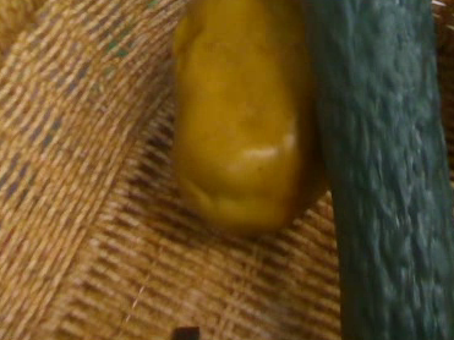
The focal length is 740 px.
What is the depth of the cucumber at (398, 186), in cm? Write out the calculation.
Physical span ≈ 3.1 cm
Endpoints: (332, 193), (449, 181)
Apparent span = √((449 - 332)² + (193 - 181)²) = 118 px
Depth = focal length × physical span / apparent span = 740 × 3.1 / 118 = 19.4 cm
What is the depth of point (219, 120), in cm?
22.1
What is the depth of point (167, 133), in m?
0.278
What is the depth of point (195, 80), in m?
0.227
